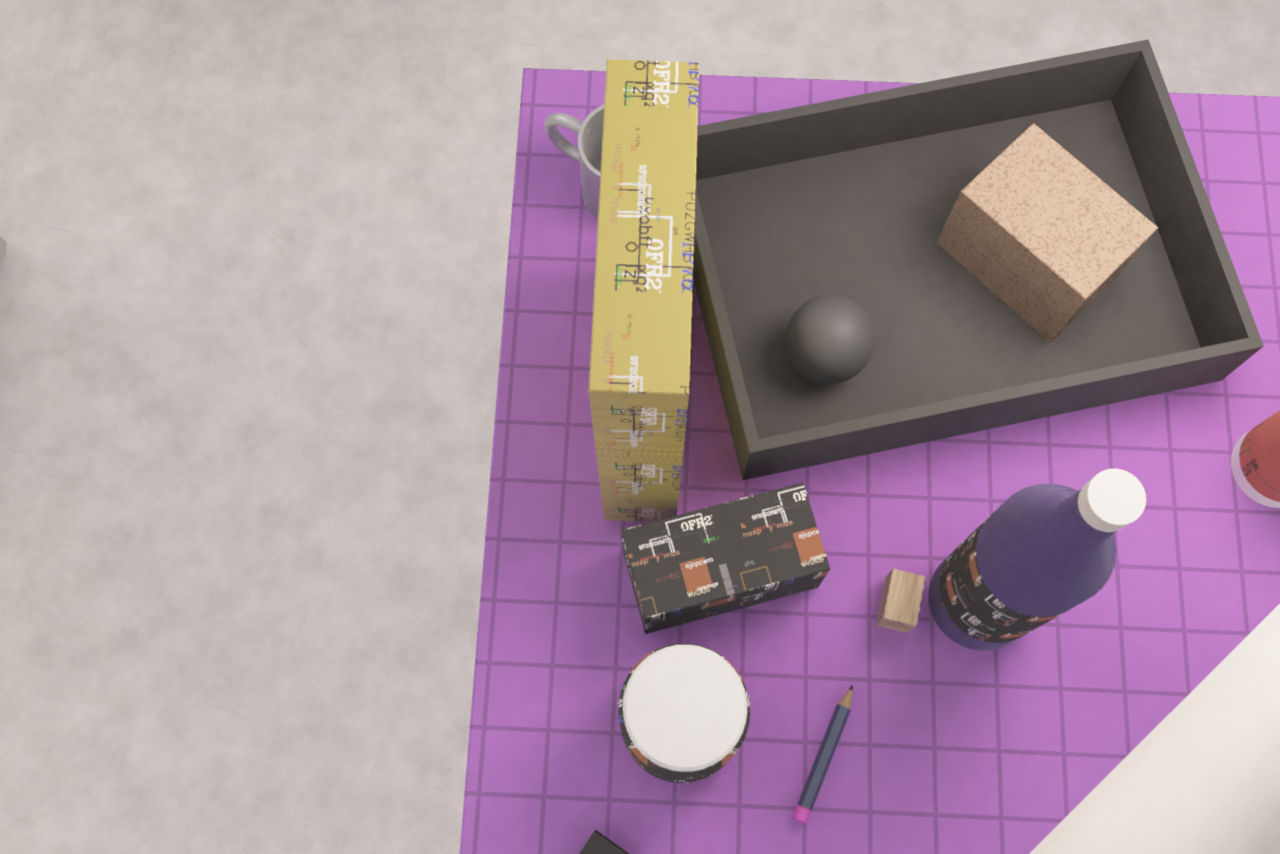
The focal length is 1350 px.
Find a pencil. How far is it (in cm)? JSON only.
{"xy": [823, 758], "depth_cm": 94.9}
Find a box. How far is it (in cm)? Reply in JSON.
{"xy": [1043, 232], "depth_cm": 98.0}
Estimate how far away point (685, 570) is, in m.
0.927
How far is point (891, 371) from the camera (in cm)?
104.3
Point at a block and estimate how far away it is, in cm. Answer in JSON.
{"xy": [900, 600], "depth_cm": 95.9}
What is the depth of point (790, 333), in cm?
100.4
